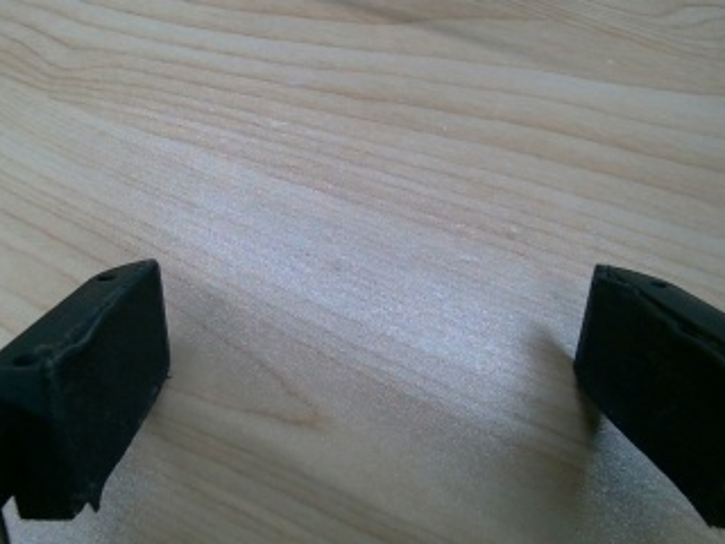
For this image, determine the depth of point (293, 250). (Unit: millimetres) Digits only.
111
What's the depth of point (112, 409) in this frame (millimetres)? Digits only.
69
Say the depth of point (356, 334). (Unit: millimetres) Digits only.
103
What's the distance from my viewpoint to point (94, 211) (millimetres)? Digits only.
113
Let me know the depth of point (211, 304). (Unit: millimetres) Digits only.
104
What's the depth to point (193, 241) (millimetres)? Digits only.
111
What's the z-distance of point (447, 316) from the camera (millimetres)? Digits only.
106
